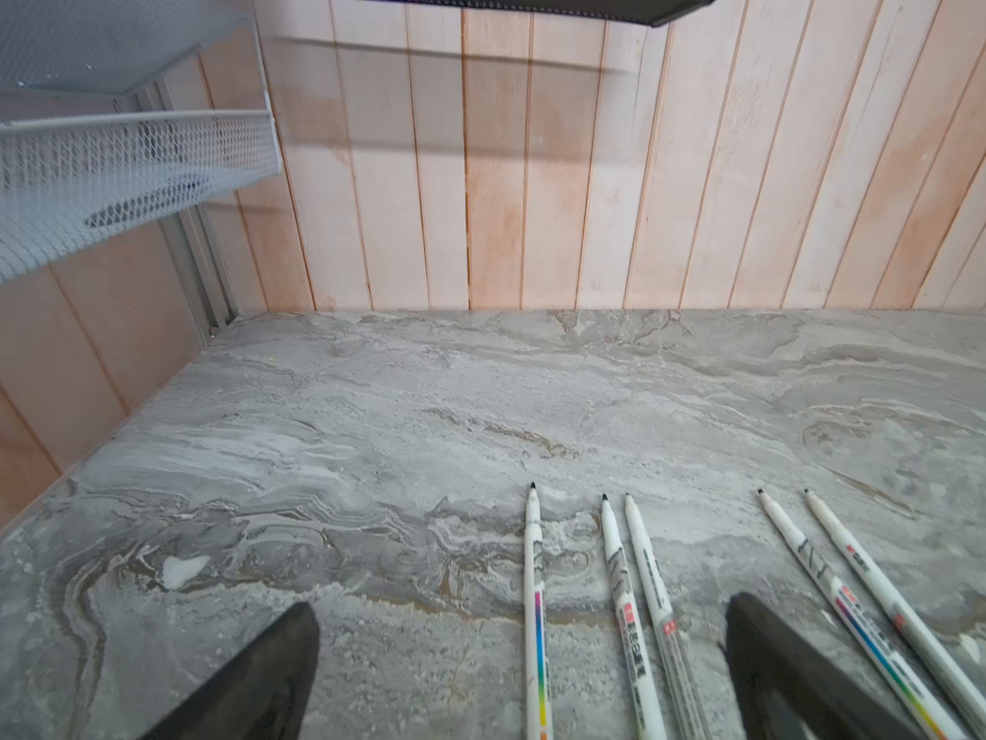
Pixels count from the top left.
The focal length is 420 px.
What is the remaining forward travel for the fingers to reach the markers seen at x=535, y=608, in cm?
6.3

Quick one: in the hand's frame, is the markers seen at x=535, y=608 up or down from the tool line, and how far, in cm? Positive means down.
8.6

